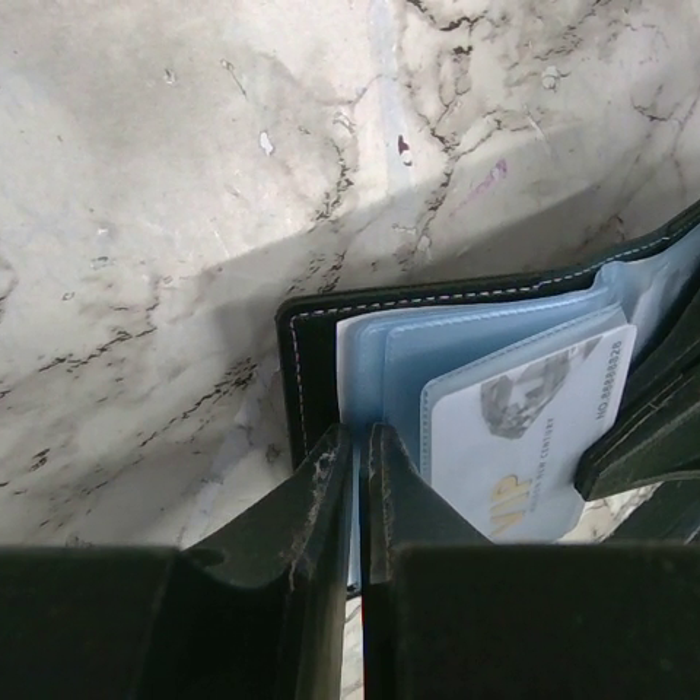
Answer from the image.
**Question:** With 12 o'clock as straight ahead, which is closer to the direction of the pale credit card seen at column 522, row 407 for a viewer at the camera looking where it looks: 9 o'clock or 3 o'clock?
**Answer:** 3 o'clock

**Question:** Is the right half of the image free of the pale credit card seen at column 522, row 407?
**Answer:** no

